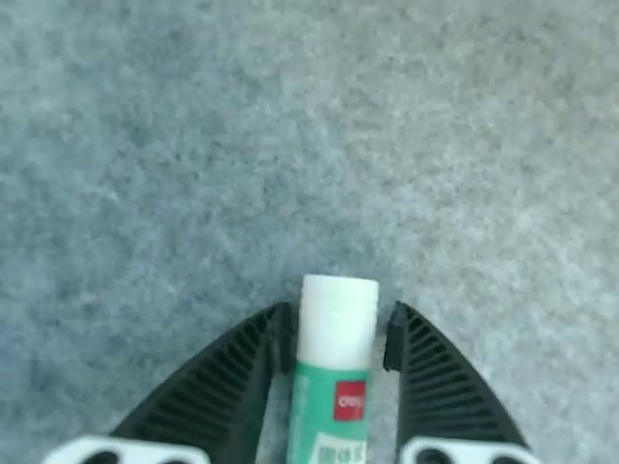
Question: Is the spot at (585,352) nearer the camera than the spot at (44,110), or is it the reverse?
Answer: The spot at (44,110).

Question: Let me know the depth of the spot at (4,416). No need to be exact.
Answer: 12 cm.

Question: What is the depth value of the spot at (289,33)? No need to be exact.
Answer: 15 cm.

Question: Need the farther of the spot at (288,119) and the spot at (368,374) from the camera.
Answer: The spot at (288,119).

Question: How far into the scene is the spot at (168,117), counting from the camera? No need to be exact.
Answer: 14 cm.

